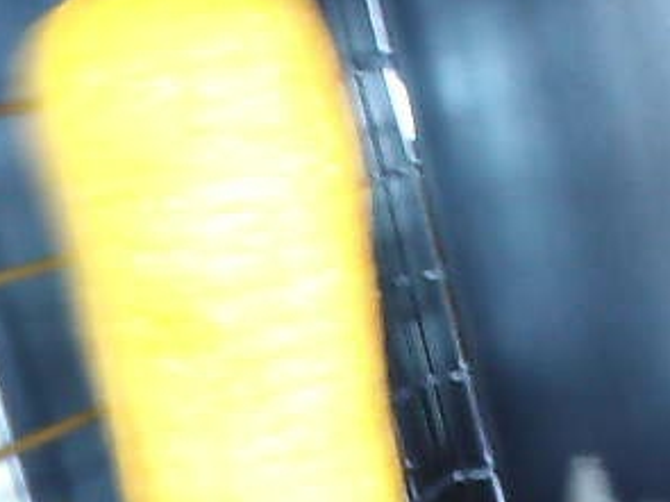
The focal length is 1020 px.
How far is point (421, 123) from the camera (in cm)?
29.1
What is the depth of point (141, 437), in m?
0.12
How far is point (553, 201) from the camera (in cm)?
27.8
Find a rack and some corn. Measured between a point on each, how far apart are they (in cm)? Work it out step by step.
Rack: pixel (455, 487), depth ≈ 29.3 cm
Corn: pixel (196, 130), depth ≈ 12.3 cm
Difference across the image ≈ 8.5 cm
Depth difference = 29.3 - 12.3 = 17.0 cm
Distance = √(difference across the image² + depth difference²) = √(8.5² + 17.0²) = 19.0 cm
